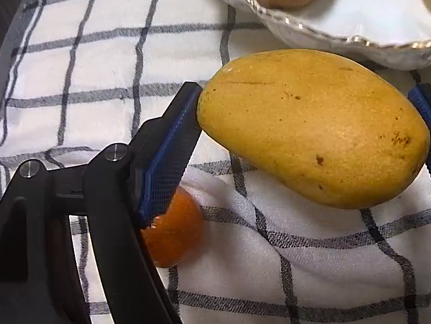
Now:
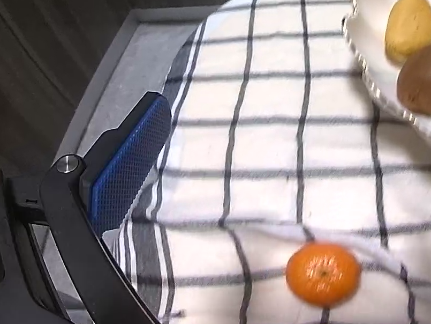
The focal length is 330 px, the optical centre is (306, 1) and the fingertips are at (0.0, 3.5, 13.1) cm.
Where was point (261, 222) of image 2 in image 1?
[82, 150]
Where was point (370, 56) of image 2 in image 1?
out of view
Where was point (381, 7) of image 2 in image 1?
out of view
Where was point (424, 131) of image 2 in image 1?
[277, 22]
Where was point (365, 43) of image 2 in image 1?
out of view
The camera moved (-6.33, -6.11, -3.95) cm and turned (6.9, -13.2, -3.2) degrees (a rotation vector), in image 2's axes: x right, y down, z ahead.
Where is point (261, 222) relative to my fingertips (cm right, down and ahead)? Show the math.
Match in image 1: (82, 150)
Lens distortion: too large to triangulate
Depth: about 19.5 cm
Right of the camera: about -3.2 cm
Down from the camera: about 15.7 cm
From the fingertips = (right, down, depth) - fingertips = (-3.2, 15.7, 19.5) - (0.0, 3.5, 13.1) = (-3.2, 12.2, 6.4) cm
Between the fingers? no
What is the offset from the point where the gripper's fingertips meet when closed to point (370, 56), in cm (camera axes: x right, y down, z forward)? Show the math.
Match in image 1: out of view, so can't triangulate
Depth: about 27.2 cm
Right of the camera = (x - centre x) * depth / focal length = (370 - 306) * 27.2 / 330 = 5.3 cm
Down from the camera = (y - centre y) * depth / focal length = (56 - 1) * 27.2 / 330 = 4.5 cm
From the fingertips = (right, down, depth) - fingertips = (5.3, 4.5, 27.2) - (0.0, 3.5, 13.1) = (5.3, 1.0, 14.1) cm
Between the fingers? no
